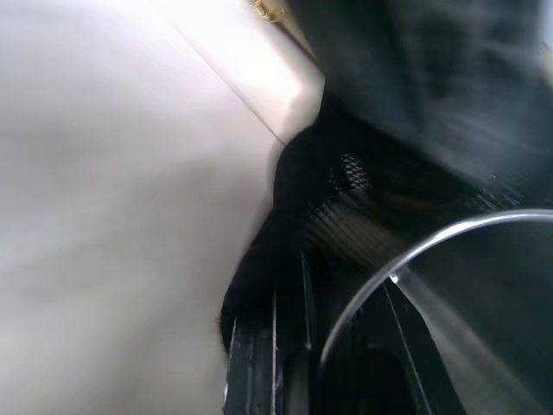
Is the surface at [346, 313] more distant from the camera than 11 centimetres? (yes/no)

No

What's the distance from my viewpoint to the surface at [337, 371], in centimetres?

Roughly 5.9 centimetres

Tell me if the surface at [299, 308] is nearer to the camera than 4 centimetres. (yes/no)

No

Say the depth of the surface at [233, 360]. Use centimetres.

Roughly 5.9 centimetres

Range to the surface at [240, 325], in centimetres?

Roughly 6.4 centimetres

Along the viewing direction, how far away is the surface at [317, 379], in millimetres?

Roughly 58 millimetres

